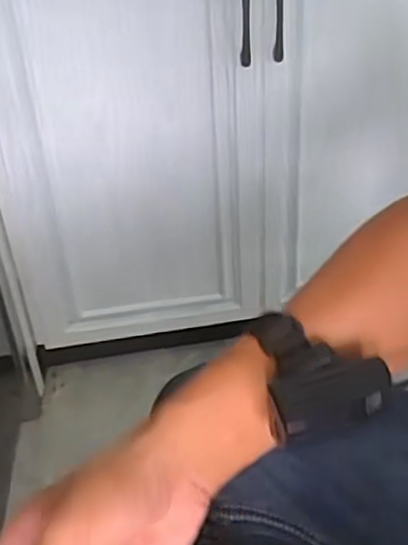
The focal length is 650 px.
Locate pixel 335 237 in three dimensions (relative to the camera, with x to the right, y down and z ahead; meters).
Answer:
(0.223, -0.058, 1.095)

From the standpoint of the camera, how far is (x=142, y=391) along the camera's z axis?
118.5 centimetres

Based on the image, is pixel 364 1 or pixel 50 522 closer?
pixel 50 522

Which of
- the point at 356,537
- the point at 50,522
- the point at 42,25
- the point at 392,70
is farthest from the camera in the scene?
the point at 392,70

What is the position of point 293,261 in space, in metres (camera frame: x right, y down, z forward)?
(0.152, -0.019, 1.110)

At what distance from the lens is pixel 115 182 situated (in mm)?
959

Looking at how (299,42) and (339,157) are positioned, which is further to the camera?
(339,157)

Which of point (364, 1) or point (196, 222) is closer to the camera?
point (364, 1)

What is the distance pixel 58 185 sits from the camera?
3.070ft

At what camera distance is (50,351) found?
1168 millimetres

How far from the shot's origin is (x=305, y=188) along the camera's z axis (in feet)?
3.40

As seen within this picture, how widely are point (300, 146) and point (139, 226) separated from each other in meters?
0.28

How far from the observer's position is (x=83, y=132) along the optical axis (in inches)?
35.11

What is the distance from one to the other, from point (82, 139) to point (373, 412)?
0.64 metres

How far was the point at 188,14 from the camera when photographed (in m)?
0.81

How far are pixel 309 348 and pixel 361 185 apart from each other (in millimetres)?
705

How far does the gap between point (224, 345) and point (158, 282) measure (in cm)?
24.2

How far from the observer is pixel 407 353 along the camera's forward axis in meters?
0.41

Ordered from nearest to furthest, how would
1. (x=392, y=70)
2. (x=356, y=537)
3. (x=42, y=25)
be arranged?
(x=356, y=537) → (x=42, y=25) → (x=392, y=70)

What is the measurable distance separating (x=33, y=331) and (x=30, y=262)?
150 millimetres

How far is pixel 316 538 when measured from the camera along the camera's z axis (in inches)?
18.92

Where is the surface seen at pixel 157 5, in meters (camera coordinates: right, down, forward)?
(-0.061, -0.340, 0.802)

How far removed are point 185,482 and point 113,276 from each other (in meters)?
0.70
